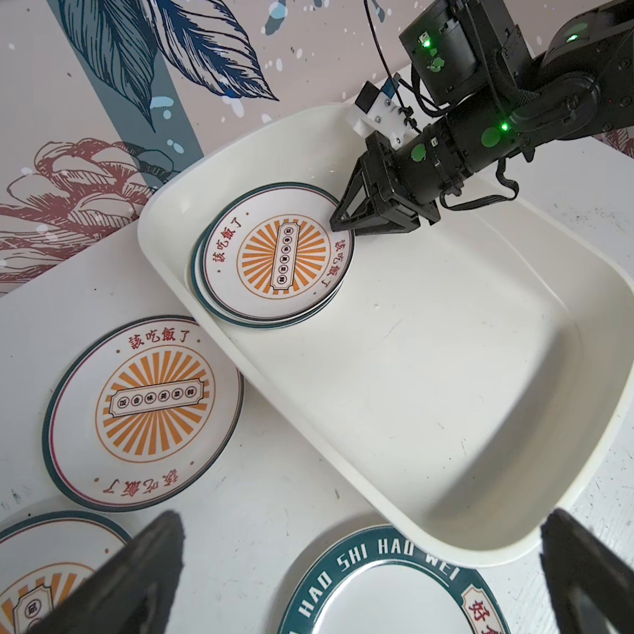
### For the plate at (144,405) to be kept by the crop, which half of the frame should be trimmed off, left or right?
(A) left
(B) right
(B) right

### Which side of centre would the plate at (144,405) appear on in a copy of this photo wrongly mirrored left-to-right twice, right or left?
(A) left
(B) right
(A) left

